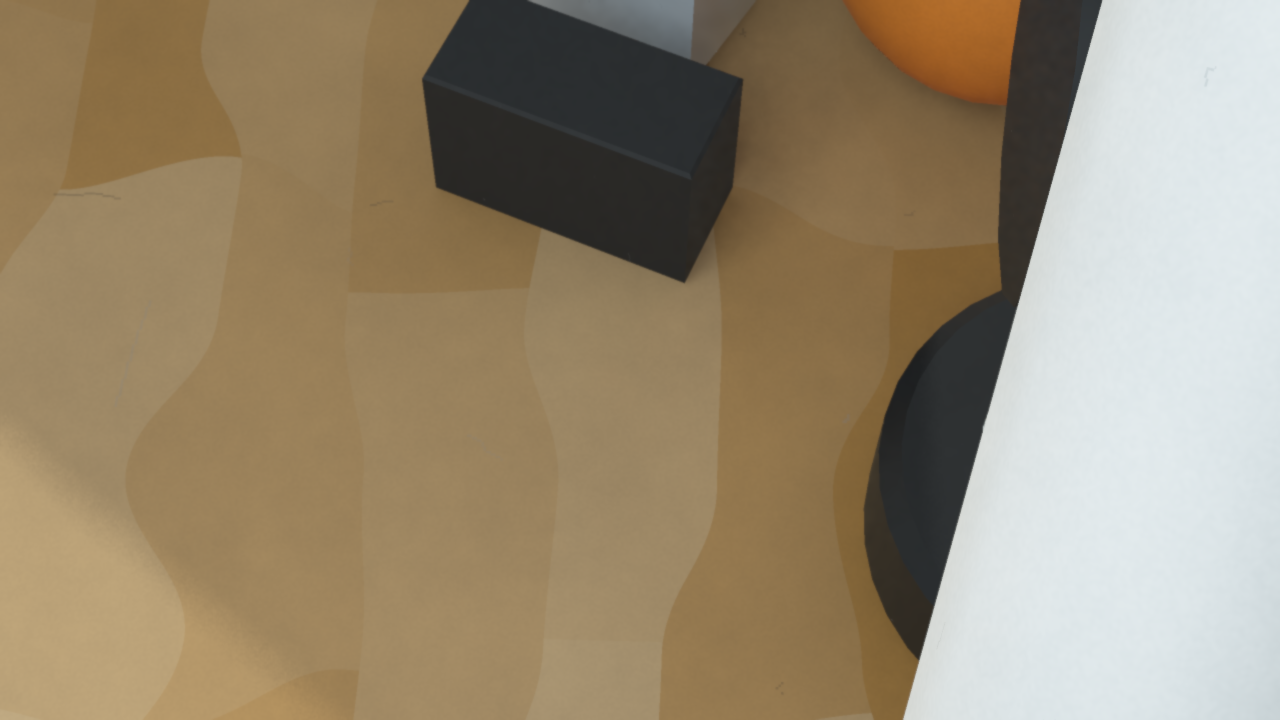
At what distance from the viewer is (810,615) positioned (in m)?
0.426

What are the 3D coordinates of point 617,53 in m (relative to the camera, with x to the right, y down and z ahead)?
(-0.005, -0.064, 0.439)

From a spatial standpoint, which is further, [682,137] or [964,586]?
[682,137]

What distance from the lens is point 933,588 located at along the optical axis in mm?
394

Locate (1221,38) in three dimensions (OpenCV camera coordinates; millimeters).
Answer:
(54, -30, 193)

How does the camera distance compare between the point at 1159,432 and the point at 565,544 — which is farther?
the point at 565,544

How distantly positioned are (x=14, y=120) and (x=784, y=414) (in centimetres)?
19.0

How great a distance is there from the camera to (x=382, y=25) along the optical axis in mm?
495

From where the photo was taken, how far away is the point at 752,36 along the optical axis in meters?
0.495

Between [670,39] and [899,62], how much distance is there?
53 mm

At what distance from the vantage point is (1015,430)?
21.3 centimetres

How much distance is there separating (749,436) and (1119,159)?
0.246m

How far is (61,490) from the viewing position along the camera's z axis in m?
0.437

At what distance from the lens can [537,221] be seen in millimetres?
466

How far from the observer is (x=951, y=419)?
16.08 inches

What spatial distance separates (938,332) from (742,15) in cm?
11.2

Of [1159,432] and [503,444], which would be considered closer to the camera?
[1159,432]
